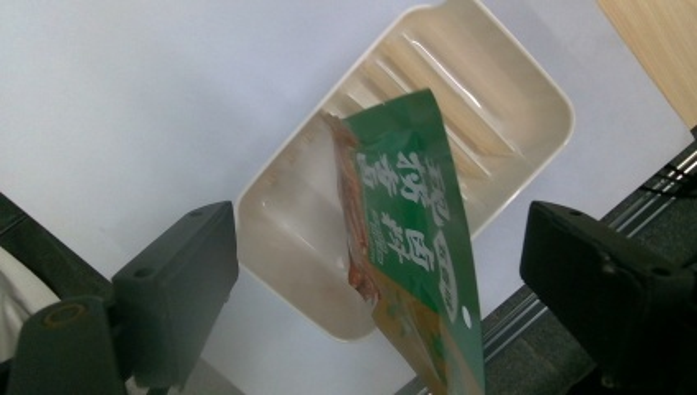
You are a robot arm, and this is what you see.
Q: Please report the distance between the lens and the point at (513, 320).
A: 1150 mm
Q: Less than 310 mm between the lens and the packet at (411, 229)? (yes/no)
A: yes
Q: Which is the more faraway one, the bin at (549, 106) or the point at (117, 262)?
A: the point at (117, 262)
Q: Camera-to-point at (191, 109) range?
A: 314 mm
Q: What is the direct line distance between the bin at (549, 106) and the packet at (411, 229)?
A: 161 mm
